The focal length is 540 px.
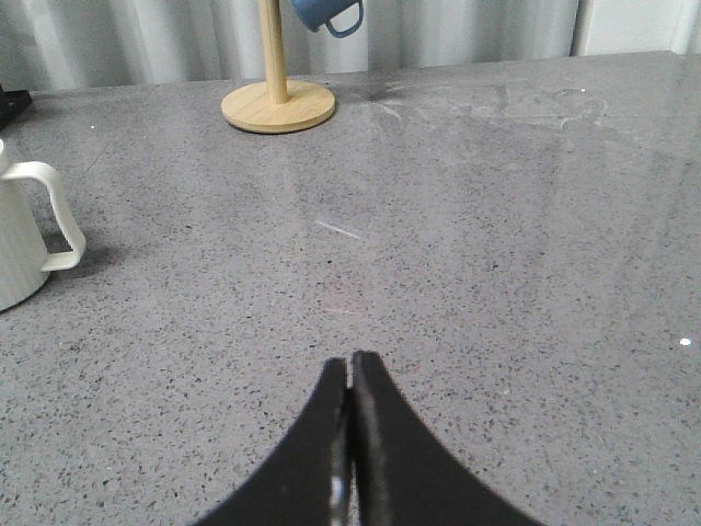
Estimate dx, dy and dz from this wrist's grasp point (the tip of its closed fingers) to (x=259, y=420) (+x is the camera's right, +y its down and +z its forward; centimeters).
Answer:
(-4.8, 5.4, 15.9)

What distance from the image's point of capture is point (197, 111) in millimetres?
631

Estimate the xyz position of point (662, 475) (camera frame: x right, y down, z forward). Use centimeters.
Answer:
(14.0, 10.0, 24.1)

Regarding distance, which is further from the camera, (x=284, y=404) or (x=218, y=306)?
(x=218, y=306)

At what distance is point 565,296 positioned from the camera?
33.8cm

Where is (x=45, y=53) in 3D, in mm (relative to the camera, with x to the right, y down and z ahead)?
(-392, -256, 707)

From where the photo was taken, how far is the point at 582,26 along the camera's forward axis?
2.321 ft

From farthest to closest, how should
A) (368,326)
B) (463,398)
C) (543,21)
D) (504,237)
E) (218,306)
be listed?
(543,21) > (504,237) > (218,306) > (368,326) > (463,398)

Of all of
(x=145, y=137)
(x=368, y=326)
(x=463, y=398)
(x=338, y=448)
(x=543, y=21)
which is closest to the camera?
(x=338, y=448)

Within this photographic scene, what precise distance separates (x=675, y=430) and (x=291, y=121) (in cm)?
43.2

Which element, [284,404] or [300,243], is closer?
[284,404]

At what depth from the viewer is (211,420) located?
0.28m

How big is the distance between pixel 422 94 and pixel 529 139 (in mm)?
163

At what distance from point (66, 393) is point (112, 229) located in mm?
168

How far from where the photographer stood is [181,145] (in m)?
0.56

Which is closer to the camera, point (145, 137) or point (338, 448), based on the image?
point (338, 448)

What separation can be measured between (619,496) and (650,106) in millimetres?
466

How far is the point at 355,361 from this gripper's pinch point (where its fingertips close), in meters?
0.01

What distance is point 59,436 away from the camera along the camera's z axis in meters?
0.27

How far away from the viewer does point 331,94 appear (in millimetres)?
619

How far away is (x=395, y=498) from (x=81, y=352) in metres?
0.31

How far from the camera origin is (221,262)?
0.39 metres

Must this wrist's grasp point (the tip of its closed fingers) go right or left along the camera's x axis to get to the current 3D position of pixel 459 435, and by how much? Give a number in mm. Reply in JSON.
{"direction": "right", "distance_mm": 51}

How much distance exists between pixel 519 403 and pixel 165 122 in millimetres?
494

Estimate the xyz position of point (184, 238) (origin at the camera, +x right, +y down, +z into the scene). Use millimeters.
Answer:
(-125, -9, 415)

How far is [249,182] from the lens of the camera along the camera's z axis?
48.3 cm

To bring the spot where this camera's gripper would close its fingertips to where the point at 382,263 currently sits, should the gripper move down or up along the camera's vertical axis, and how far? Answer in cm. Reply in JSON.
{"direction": "up", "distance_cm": 2.3}
